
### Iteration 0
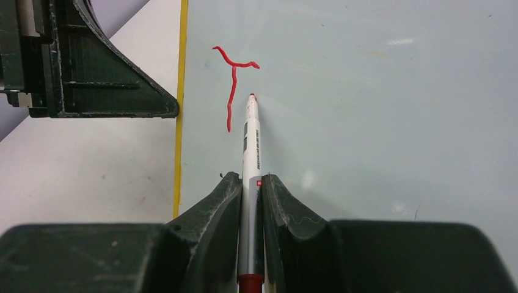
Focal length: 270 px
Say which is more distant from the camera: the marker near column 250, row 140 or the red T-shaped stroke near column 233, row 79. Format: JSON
{"value": "red T-shaped stroke"}
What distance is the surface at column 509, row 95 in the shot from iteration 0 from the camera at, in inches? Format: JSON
{"value_in": 5.1}

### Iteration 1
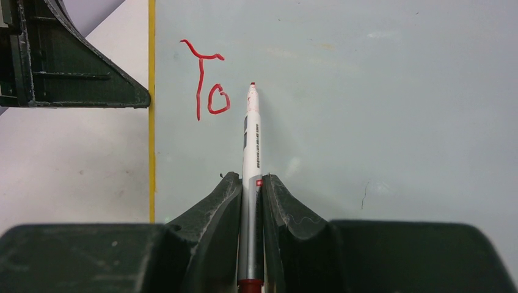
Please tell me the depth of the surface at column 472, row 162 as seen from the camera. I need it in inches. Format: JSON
{"value_in": 6.1}
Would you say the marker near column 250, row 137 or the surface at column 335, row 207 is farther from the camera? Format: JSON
{"value": "surface at column 335, row 207"}
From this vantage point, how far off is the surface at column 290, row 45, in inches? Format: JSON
{"value_in": 6.9}
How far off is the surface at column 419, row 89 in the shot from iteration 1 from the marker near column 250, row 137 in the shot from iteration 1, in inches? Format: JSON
{"value_in": 4.1}
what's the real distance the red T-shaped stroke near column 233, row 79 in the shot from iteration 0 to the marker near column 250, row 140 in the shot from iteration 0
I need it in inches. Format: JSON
{"value_in": 2.5}
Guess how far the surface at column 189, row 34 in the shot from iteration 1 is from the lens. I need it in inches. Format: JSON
{"value_in": 8.0}
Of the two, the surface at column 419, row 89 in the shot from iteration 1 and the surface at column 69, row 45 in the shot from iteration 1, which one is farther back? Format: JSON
{"value": "surface at column 69, row 45 in the shot from iteration 1"}
